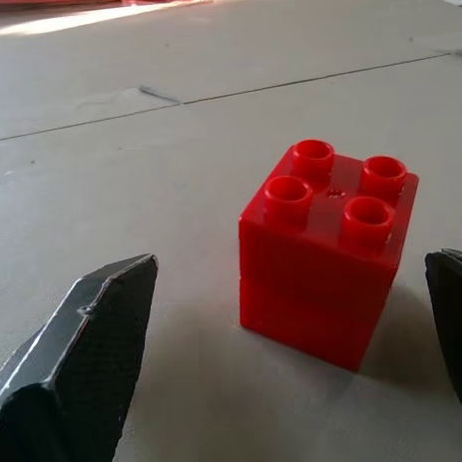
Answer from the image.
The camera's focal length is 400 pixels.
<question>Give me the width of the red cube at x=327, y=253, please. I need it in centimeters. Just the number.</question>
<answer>3.3</answer>
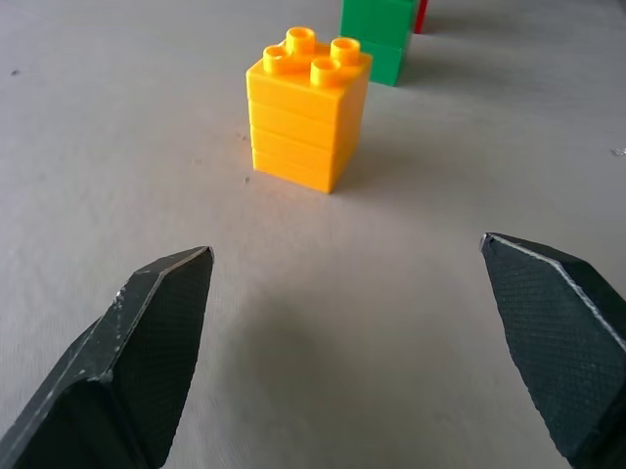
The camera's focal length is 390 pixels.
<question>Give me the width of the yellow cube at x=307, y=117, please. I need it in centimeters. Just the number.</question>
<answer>4.2</answer>
